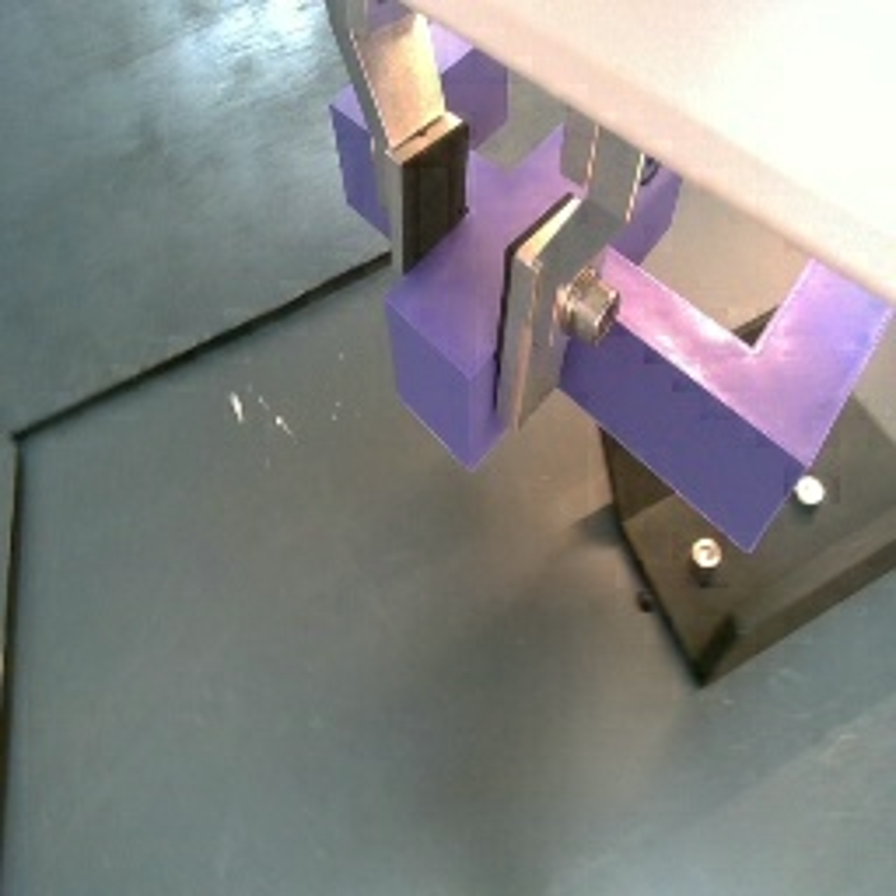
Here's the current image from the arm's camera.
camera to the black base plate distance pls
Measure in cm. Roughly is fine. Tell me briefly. That's 22 centimetres.
